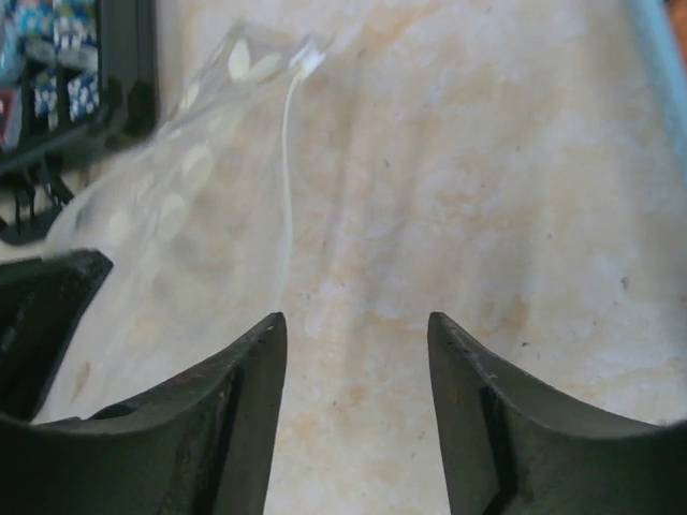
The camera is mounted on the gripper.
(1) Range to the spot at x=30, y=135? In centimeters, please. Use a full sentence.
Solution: From the lens, the spot at x=30, y=135 is about 42.4 cm away.
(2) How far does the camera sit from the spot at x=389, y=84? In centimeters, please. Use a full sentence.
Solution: The spot at x=389, y=84 appears at a camera distance of 30.8 cm.
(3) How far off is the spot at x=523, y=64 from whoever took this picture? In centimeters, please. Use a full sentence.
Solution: The spot at x=523, y=64 is at a depth of 26.4 cm.
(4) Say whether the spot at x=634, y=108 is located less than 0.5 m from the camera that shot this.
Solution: yes
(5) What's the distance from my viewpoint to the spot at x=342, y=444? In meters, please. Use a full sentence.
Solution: Measured from the camera, the spot at x=342, y=444 is 0.300 m away.
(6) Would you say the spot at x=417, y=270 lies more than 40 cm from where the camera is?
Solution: no
